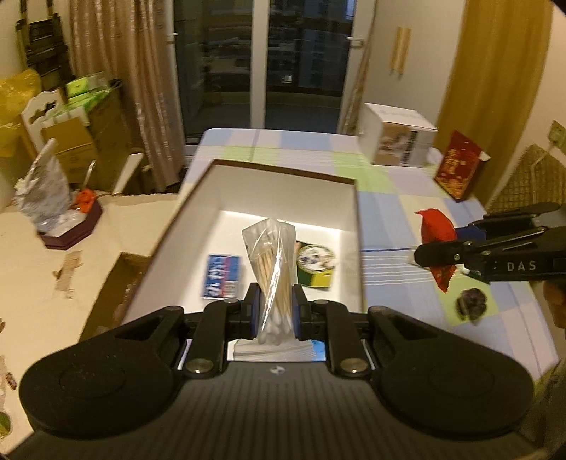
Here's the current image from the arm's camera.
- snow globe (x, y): snow globe not visible
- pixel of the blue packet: (222, 275)
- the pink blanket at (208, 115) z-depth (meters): pink blanket not found
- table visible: yes
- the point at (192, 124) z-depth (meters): 2.41
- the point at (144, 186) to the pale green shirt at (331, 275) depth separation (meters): no pale green shirt visible
